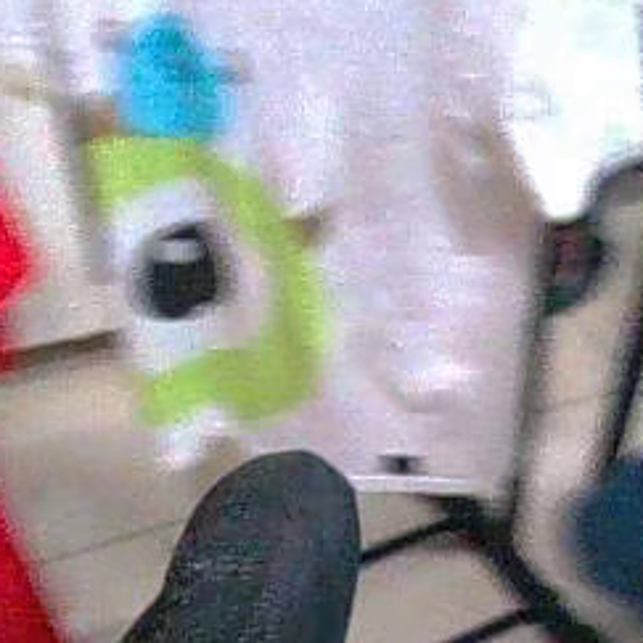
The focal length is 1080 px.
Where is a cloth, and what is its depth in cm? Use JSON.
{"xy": [350, 35], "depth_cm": 67.8}
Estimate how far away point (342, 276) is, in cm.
81.8
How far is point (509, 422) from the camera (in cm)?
86.9
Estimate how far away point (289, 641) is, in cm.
7.0
